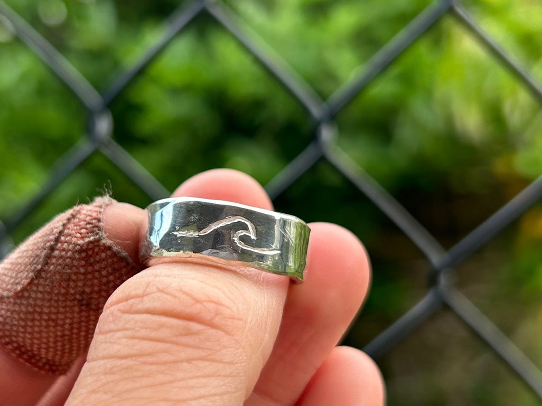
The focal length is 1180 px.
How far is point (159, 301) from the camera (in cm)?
14.6
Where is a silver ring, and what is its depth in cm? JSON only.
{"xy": [226, 234], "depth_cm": 14.8}
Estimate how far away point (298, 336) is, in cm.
18.1
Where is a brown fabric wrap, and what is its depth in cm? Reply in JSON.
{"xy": [54, 288], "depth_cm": 16.4}
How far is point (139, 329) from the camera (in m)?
0.145
